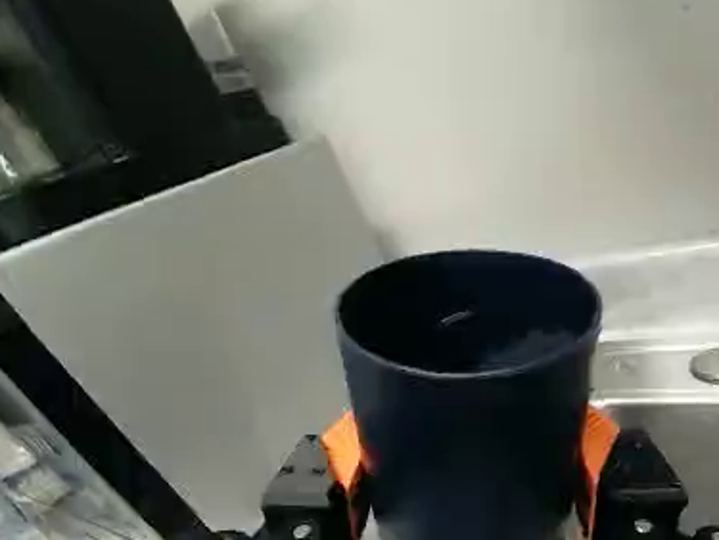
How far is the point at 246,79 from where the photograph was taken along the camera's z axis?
1.869 ft

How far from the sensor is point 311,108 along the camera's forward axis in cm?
65.8

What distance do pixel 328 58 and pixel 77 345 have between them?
16.60 inches

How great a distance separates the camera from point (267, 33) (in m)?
0.648

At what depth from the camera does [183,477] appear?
0.398 m

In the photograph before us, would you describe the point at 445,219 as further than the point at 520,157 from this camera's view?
Yes

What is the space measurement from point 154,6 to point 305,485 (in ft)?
1.633

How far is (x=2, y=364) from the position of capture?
1.121 feet

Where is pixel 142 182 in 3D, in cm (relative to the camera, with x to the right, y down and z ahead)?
(-17.8, -7.0, 45.5)

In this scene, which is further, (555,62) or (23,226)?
(555,62)

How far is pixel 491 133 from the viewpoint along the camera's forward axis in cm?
51.8

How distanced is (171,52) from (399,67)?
0.224m

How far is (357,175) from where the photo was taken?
0.660 meters

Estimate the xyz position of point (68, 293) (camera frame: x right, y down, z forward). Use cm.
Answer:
(-19.7, 2.0, 37.1)

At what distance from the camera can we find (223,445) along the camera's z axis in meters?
0.427

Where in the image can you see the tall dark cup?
(470, 504)

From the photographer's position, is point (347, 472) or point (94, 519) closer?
point (347, 472)

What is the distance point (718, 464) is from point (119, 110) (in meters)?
0.612
